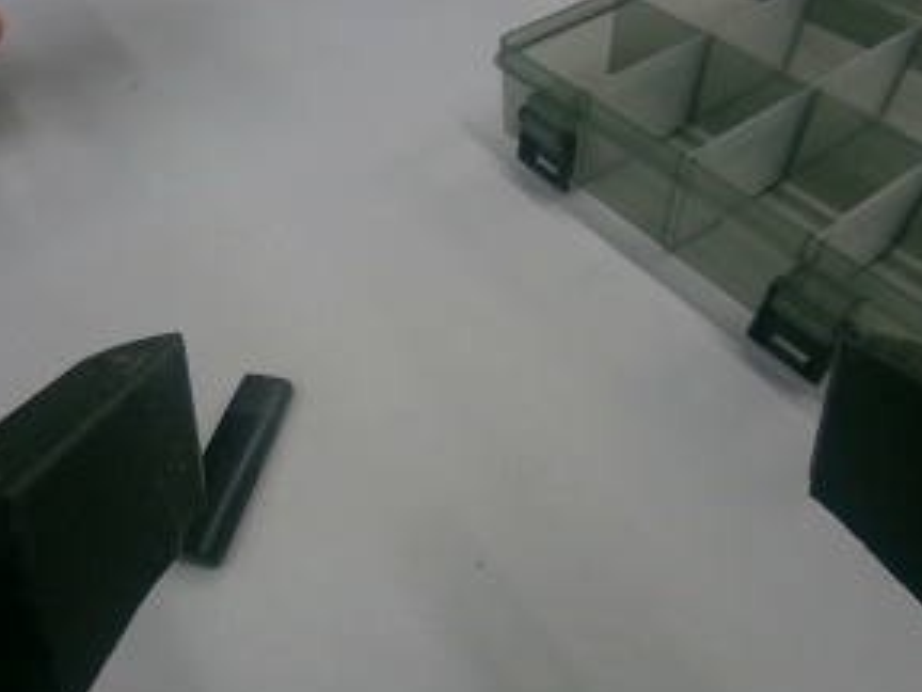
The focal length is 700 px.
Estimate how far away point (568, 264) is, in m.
0.25
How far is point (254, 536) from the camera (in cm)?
19.6
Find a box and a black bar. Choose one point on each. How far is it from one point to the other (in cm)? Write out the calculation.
Box: pixel (837, 171), depth ≈ 24.9 cm
Black bar: pixel (241, 462), depth ≈ 20.1 cm
Difference across the image ≈ 22.2 cm
Depth difference = 24.9 - 20.1 = 4.8 cm
Total distance = √(difference across the image² + depth difference²) = √(22.2² + 4.8²) = 22.7 cm
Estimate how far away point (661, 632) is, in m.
0.17
